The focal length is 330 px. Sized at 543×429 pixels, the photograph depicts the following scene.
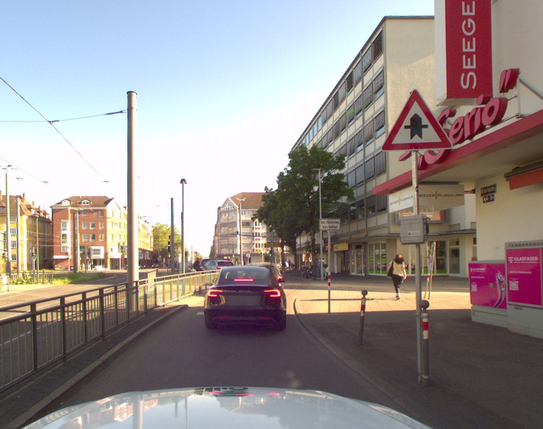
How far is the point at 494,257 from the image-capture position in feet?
27.5

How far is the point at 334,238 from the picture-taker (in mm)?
38597

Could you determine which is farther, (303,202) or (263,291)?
(303,202)

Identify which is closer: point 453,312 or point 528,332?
point 528,332

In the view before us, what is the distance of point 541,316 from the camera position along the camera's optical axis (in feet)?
21.7

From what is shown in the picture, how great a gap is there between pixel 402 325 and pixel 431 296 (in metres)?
8.15

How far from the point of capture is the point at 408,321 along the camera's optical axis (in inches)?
322

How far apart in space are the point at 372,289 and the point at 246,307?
12.8 metres

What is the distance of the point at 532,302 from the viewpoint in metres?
6.81

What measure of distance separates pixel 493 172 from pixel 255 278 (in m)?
5.71

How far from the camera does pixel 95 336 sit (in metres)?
5.22

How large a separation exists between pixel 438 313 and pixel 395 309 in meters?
1.10

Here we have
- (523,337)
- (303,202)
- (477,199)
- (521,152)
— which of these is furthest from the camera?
(303,202)

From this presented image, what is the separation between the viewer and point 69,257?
65.0m

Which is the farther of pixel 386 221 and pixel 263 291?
pixel 386 221

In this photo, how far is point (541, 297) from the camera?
263 inches

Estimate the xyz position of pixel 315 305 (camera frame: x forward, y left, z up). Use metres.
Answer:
(11.15, -1.36, -3.00)

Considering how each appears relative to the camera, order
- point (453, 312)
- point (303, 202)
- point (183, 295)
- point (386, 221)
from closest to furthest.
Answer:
point (453, 312) → point (183, 295) → point (386, 221) → point (303, 202)

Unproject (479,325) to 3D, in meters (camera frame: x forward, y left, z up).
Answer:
(7.61, -4.27, -2.37)

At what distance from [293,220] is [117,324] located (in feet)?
75.2

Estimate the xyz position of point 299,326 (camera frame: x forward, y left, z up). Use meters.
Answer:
(7.76, -0.61, -2.60)

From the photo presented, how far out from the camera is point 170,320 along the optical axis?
26.4 feet

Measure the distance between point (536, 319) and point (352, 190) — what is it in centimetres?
2236
